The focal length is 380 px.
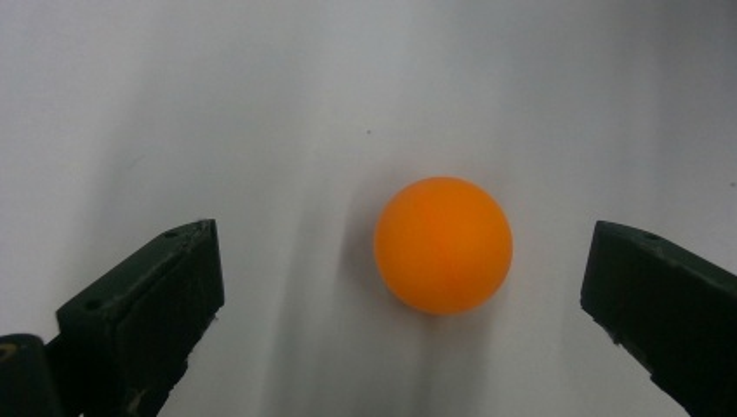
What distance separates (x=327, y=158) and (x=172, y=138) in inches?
2.27

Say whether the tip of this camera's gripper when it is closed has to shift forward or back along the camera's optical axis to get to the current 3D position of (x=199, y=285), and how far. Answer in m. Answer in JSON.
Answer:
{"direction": "back", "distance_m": 0.036}

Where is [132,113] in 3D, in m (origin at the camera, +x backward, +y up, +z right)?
(-0.139, 0.035, -0.087)

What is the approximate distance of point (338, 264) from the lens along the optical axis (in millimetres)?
129

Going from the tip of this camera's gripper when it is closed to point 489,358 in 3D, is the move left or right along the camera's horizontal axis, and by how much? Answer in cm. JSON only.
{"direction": "right", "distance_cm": 3.0}

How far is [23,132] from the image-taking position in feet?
0.452

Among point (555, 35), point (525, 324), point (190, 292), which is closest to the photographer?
point (190, 292)

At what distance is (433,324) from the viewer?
0.126 m

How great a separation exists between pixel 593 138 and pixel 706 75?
0.053 meters

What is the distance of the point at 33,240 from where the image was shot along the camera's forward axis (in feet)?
0.427

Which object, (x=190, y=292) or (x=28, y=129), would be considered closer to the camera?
(x=190, y=292)

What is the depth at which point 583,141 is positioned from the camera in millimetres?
138

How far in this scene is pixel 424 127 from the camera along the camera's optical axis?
0.139 m

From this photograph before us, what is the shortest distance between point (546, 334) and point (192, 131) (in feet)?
0.471

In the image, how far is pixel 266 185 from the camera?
5.30 inches

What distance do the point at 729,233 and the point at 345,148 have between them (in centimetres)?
13.9

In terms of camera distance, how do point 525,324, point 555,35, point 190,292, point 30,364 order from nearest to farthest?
point 30,364, point 190,292, point 525,324, point 555,35

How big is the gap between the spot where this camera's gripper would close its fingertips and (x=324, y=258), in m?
0.032

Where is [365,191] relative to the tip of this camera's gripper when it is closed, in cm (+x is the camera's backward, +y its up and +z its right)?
(-2.2, 1.2, -1.1)

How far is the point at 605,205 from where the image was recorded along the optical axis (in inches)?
5.27

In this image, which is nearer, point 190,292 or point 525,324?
point 190,292

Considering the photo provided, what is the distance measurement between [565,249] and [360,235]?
7.2 cm

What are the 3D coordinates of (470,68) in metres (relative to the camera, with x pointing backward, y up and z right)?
(-0.144, 0.053, 0.040)

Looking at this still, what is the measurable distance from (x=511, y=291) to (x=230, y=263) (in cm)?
9.7

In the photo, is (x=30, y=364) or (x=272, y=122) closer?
(x=30, y=364)

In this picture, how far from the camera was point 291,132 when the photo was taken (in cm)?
13.8

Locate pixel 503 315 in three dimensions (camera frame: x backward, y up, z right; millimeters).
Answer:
(-126, -36, 46)
